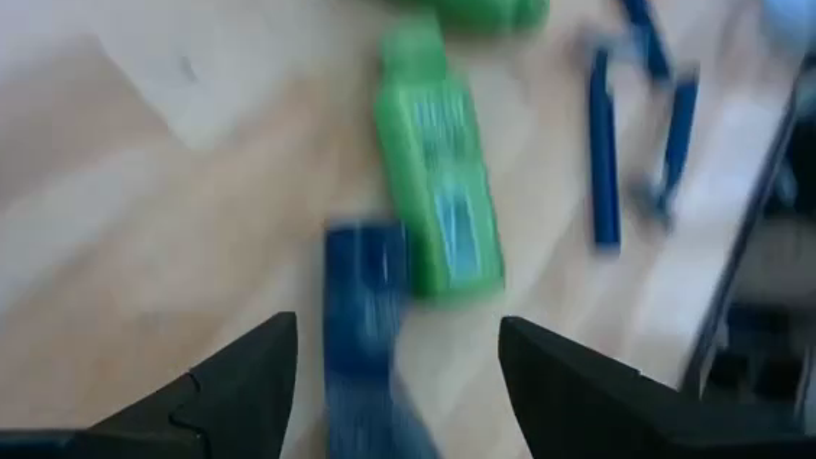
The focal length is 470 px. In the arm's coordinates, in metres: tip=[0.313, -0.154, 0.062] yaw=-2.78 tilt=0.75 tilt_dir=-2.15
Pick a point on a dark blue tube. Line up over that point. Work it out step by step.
Dark blue tube: pixel (363, 297)
Going straight down, the gripper lands at: (323, 324)
Offset right in the picture ≈ 0.009 m
Offset up in the picture ≈ 0.009 m
Picture right, in the arm's axes = (cos(yaw), sin(yaw)) = (cos(-2.78), sin(-2.78)) = (-0.935, -0.354)
Picture up, in the arm's axes = (-sin(yaw), cos(yaw)) = (0.354, -0.935)
Move = offset right × picture right + offset up × picture up = 0.009 × (-0.935, -0.354) + 0.009 × (0.354, -0.935) = (-0.005, -0.012) m
Target = tip + move = (0.313, -0.154) + (-0.005, -0.012) = (0.308, -0.166) m
Length of the move = √((-0.005)² + (-0.012)²) = 0.013 m
Already lined up (within 0.02 m)? 0.013 < 0.02, so yes
